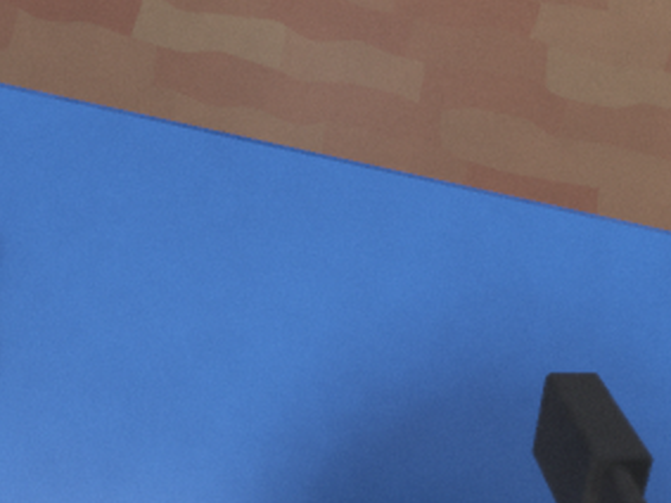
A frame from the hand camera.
- How far into the scene is point (195,74), counting from the camera, in cm? Answer in JSON.
- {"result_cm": 100.3}
- please estimate depth for point (235,91)
[cm] Answer in JSON.
- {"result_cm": 100.8}
- Tell me if point (669,100) is beyond 200 cm from the camera. Answer in JSON.
- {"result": false}
- Could you tell me how far apart point (235,91) and point (77,442) really are, in cm? Answer in JSON.
- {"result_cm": 75.0}
- Tell me how far into the scene point (77,442) sits, measured from the camera. [cm] Answer in JSON.
- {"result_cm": 29.5}
